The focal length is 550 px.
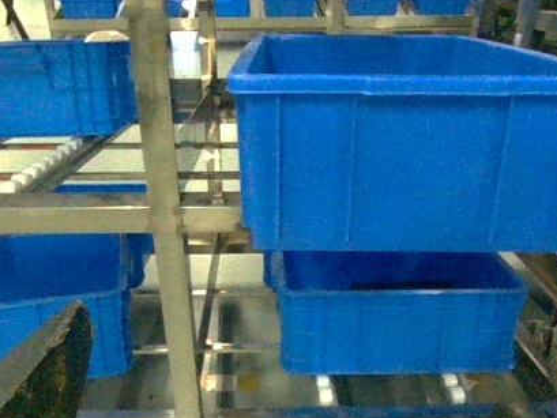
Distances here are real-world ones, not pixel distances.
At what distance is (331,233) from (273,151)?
0.099 m

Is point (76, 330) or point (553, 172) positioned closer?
point (76, 330)

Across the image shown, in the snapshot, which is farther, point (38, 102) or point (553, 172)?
point (38, 102)

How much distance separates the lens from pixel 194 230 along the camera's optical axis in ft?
2.260

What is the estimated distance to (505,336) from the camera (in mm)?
972

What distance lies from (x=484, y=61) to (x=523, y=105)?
36.0 cm

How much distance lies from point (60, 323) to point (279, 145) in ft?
1.354

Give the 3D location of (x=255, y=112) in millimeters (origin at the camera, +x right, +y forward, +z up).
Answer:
(-20, 483, 85)

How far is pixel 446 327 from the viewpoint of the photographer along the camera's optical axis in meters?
0.960

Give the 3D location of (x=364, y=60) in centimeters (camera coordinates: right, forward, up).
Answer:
(13.8, 88.8, 23.9)

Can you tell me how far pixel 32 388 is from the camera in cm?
7.8

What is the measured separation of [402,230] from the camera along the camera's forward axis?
52.9 cm

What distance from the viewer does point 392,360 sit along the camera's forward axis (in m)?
0.985

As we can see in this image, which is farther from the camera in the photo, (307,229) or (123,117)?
(123,117)

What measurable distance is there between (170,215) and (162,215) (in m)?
0.011

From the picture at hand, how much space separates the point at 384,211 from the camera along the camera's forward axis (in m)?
0.520

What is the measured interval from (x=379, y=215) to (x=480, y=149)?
0.354ft

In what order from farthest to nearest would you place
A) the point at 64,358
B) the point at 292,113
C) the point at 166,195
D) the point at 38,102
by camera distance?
the point at 38,102
the point at 166,195
the point at 292,113
the point at 64,358

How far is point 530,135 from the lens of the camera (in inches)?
19.28

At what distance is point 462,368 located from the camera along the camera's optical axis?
996mm

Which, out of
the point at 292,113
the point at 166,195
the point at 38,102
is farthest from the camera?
the point at 38,102

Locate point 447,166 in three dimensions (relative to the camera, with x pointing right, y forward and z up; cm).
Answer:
(15.3, 50.1, 3.8)

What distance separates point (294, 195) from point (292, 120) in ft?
0.237
